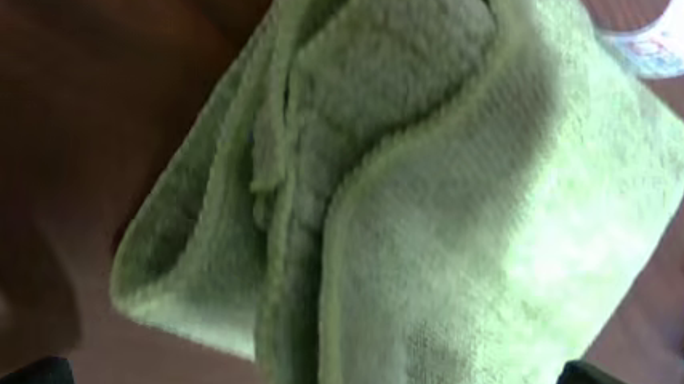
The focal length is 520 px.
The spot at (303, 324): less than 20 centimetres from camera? Yes.
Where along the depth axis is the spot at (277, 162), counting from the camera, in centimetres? 8.9
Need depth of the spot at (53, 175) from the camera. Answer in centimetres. 9.2
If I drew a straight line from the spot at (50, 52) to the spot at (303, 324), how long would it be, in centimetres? 6.4
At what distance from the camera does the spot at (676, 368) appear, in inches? 17.7
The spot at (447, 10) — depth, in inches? 3.7
